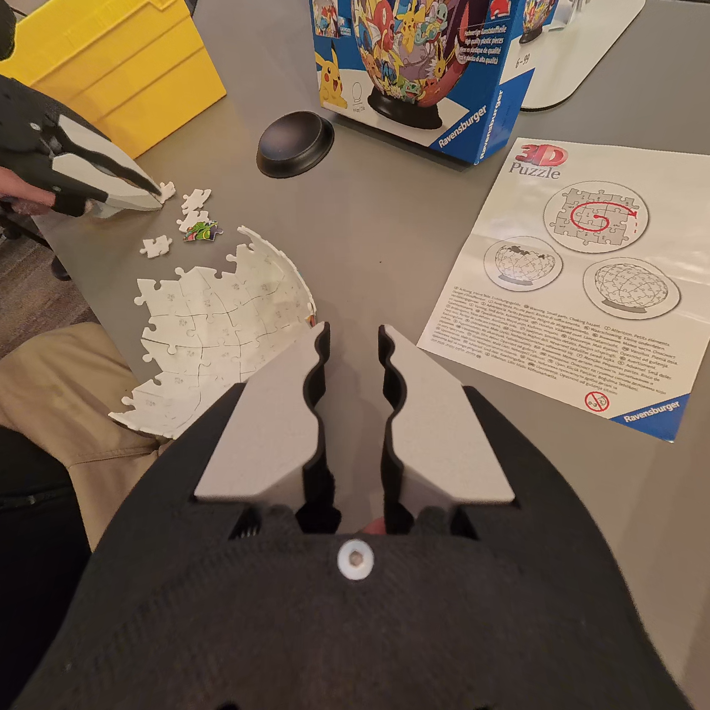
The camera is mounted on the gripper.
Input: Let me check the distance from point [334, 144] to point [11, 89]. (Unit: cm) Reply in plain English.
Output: Around 27.9 centimeters.
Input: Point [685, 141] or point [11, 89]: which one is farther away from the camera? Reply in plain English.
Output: Point [11, 89] sits farther back.
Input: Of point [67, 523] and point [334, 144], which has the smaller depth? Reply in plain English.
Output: Point [67, 523].
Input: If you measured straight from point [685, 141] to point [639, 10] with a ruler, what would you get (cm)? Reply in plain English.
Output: That's roughly 16.2 centimeters.
